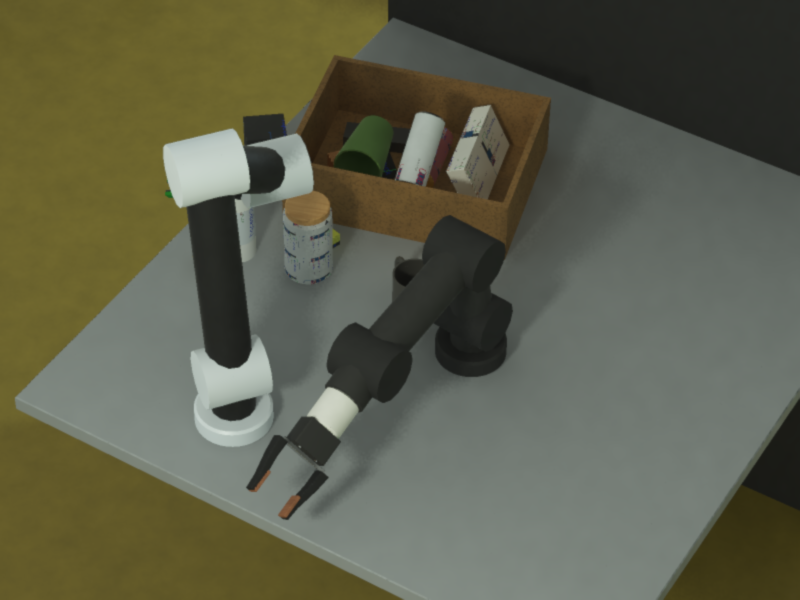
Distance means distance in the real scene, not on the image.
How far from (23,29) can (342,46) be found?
30.80 inches

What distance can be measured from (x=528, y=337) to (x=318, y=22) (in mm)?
2116

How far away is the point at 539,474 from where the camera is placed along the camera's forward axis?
3.777 metres

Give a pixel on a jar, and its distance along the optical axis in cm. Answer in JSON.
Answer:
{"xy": [308, 238], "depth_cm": 398.9}

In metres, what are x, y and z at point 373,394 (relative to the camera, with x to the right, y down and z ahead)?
(-0.040, 0.143, 3.639)

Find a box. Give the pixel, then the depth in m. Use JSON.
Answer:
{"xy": [478, 154], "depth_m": 4.190}

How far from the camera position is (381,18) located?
5940 millimetres

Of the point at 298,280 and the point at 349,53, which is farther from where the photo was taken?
the point at 349,53

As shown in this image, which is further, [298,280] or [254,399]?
[298,280]

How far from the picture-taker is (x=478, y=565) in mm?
3647

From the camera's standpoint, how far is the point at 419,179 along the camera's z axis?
409.6cm

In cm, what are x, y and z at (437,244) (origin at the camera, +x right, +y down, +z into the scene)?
(5.8, -8.6, 374.2)

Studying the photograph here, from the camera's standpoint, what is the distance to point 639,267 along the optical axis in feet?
13.486

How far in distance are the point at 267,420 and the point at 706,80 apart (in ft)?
3.440

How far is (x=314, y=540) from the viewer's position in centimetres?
367.8

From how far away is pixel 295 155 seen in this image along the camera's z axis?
12.320 ft

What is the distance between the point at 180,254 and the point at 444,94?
56.4cm

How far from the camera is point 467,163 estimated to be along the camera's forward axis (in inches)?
163.31

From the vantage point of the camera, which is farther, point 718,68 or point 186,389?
point 718,68
